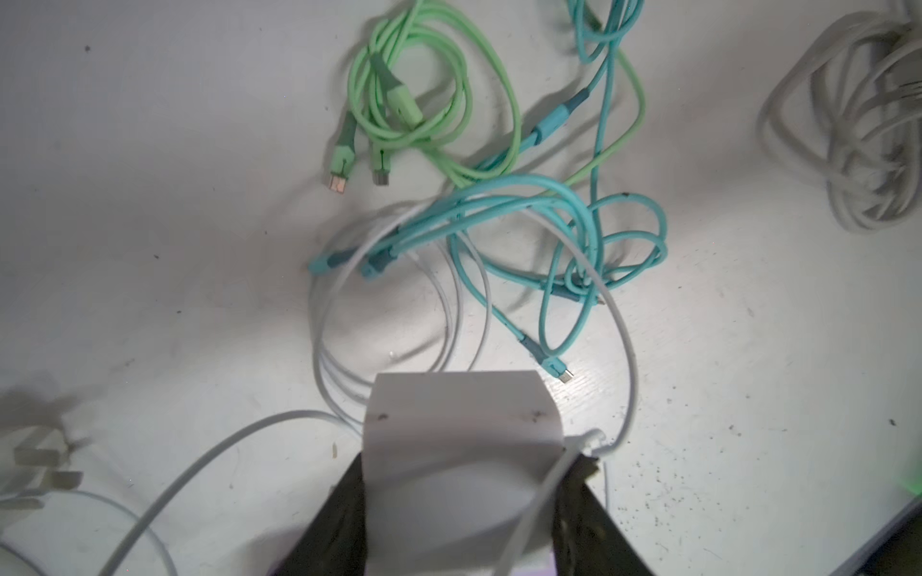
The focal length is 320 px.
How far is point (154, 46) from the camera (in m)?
0.152
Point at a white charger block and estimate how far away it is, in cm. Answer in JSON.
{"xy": [462, 442], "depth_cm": 7.9}
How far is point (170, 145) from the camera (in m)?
0.155
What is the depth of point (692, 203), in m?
0.224
